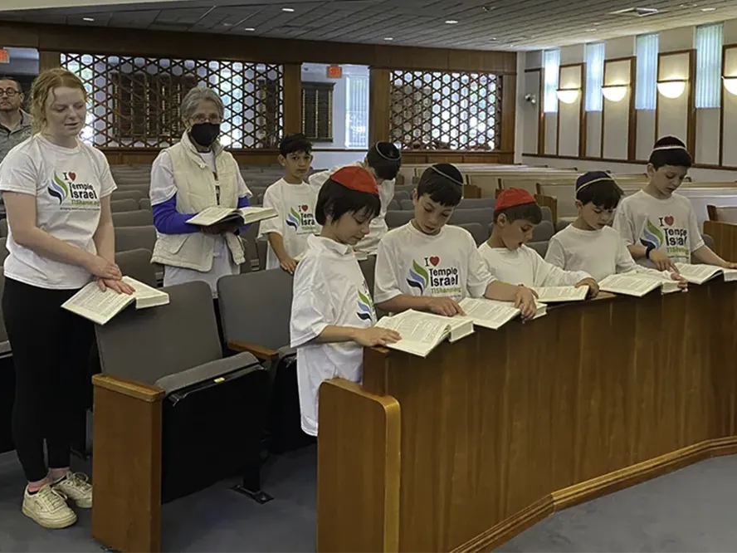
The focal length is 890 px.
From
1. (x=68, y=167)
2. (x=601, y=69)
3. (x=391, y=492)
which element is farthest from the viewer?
(x=601, y=69)

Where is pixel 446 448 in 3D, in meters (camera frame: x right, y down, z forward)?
(0.22, 0.50, 2.57)

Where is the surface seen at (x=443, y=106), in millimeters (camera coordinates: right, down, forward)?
(1306, -2953, 15513)

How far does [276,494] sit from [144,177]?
680 cm

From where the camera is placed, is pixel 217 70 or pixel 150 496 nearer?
pixel 150 496

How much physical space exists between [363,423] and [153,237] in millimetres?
2705

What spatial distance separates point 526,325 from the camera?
9.40 ft

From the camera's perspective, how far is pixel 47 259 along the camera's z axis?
2763 mm

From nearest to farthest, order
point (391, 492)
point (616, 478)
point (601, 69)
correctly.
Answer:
point (391, 492) → point (616, 478) → point (601, 69)

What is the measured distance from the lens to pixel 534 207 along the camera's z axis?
321cm

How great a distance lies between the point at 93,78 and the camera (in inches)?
528

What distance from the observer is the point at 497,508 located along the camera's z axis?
9.31 feet

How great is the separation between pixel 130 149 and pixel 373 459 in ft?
39.3

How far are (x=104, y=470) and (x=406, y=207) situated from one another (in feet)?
15.4

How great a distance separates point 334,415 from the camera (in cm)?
247

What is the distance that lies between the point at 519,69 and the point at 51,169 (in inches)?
543

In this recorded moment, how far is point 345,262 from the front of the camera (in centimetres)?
264

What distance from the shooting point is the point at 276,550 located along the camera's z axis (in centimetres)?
285

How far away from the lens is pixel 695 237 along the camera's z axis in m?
4.16

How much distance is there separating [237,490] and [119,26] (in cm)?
1096

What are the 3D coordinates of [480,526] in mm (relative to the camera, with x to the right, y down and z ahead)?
(346, 773, 2765)

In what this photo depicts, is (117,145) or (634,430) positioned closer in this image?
(634,430)

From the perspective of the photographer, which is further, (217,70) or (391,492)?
(217,70)
